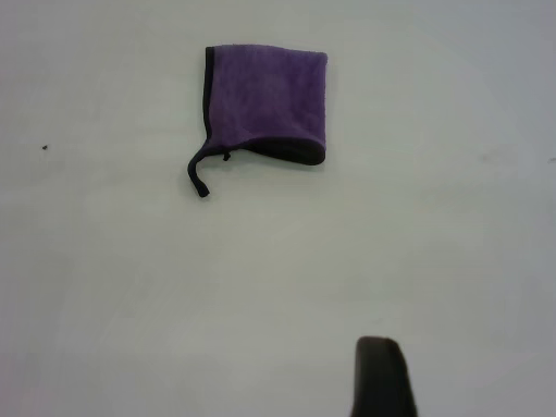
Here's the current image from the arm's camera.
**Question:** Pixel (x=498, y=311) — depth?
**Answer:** I'd say 0.502 m.

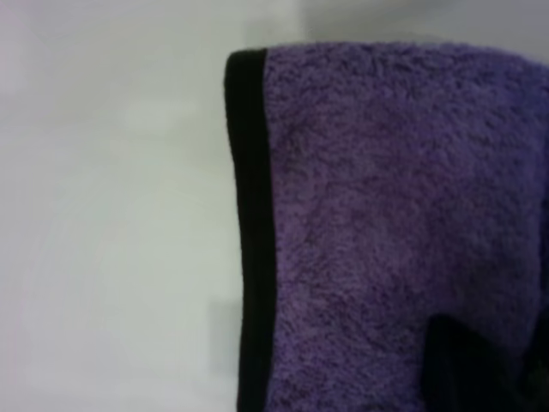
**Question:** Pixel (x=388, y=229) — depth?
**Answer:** I'd say 0.112 m.

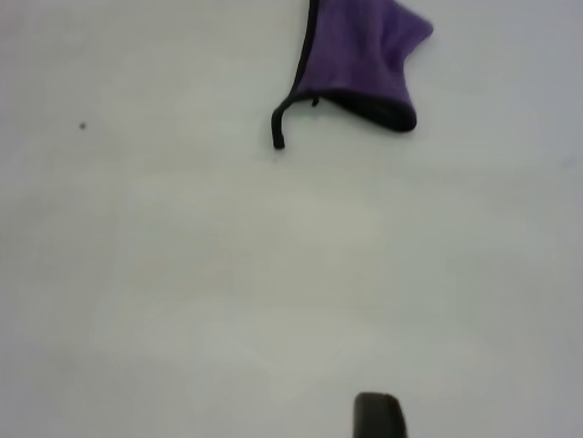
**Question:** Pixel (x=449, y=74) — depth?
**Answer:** I'd say 0.589 m.

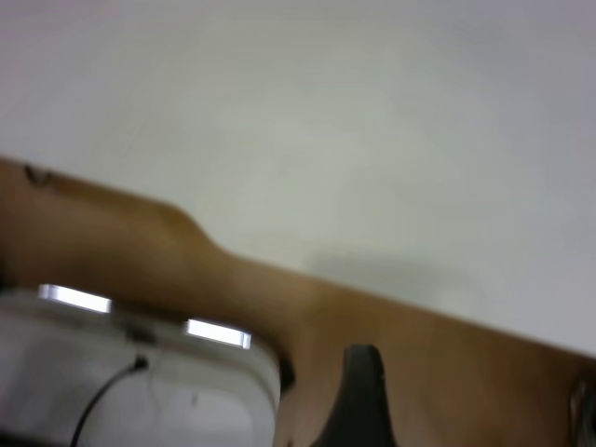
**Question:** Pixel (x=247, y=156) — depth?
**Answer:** I'd say 0.457 m.

